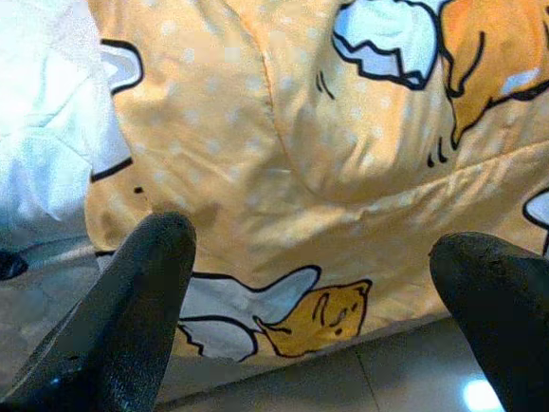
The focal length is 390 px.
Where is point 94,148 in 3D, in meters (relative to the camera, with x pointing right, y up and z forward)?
(-0.160, 0.051, 0.347)

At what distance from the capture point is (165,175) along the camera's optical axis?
30.6 centimetres

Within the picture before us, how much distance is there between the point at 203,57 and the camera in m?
0.283

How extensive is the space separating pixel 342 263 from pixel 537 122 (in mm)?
225

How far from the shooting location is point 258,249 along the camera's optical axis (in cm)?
32.2

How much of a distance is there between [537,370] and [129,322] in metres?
0.072

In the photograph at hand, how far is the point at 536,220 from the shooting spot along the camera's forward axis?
15.64 inches

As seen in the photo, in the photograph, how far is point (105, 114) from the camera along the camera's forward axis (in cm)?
35.5

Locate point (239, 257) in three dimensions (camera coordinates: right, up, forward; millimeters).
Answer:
(-29, -44, 324)

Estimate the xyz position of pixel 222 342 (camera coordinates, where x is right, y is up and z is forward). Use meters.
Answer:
(-0.056, -0.148, 0.414)

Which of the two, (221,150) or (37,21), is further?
(37,21)

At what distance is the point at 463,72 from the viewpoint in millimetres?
334

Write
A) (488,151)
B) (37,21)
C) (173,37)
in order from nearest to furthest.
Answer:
(173,37) → (488,151) → (37,21)

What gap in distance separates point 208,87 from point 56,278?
0.240 metres

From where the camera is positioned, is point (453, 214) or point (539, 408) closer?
point (539, 408)

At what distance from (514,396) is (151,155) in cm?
28.3

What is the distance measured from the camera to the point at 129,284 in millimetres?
70

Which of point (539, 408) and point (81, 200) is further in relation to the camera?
point (81, 200)

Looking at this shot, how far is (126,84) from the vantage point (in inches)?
12.04

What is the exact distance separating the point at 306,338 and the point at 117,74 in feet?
1.058

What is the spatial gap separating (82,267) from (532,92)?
446 millimetres

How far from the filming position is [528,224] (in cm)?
40.0

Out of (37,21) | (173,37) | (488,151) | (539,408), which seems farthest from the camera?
(37,21)
